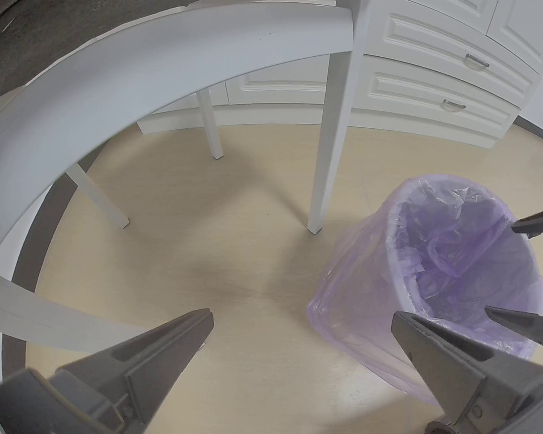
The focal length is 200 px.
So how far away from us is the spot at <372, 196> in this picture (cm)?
47.5
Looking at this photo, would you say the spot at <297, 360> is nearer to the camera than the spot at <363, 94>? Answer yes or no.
yes
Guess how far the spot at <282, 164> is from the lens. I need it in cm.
55.8
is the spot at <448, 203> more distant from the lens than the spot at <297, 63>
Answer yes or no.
no
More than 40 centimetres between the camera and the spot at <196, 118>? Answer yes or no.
yes
